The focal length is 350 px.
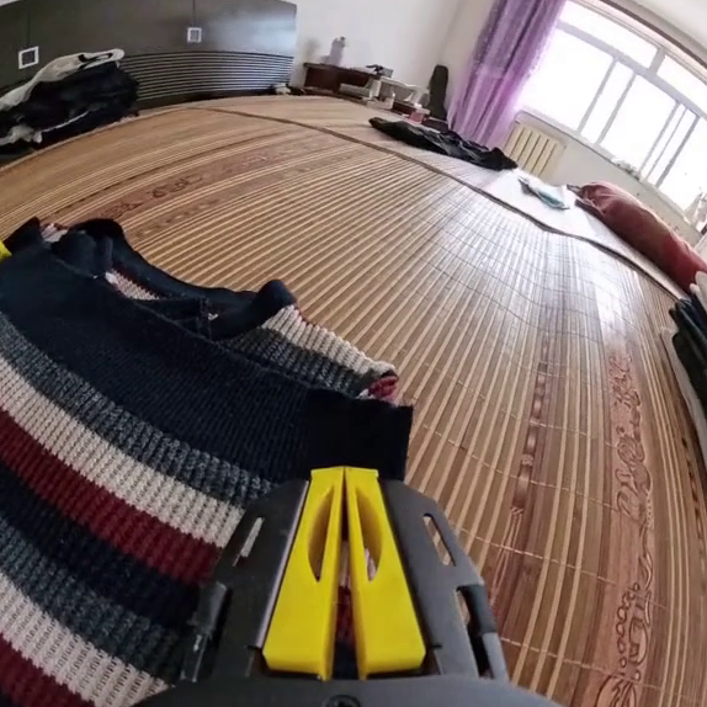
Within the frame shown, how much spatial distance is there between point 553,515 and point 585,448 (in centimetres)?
10.4

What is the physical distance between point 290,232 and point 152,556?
1.497 feet

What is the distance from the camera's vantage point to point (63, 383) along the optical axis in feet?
0.728

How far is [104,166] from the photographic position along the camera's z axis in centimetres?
63.0

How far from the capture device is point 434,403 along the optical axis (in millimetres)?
335

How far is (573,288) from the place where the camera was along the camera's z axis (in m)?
0.620

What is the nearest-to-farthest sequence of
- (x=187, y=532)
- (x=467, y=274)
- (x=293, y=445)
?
(x=187, y=532) < (x=293, y=445) < (x=467, y=274)

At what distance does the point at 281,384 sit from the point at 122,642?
0.211 metres

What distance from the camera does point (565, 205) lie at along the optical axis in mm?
1232

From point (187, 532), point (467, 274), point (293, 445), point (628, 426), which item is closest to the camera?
point (187, 532)

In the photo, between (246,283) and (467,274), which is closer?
(246,283)

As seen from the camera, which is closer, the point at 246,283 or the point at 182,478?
the point at 182,478

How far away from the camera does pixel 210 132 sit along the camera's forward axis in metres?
0.886

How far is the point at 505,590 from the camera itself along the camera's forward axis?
210 millimetres

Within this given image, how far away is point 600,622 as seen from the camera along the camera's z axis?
0.179m

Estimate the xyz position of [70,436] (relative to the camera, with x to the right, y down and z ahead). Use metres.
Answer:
(-0.201, 0.048, 0.194)

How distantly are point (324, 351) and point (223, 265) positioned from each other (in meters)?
0.196

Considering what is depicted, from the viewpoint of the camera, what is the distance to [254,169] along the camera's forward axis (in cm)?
68.5

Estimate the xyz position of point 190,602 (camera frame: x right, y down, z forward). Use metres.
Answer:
(-0.092, 0.132, 0.146)

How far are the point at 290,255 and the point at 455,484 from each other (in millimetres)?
349

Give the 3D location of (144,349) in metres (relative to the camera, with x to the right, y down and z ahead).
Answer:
(-0.175, -0.011, 0.267)

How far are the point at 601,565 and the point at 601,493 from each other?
0.263 feet

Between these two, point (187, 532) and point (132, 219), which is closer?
point (187, 532)
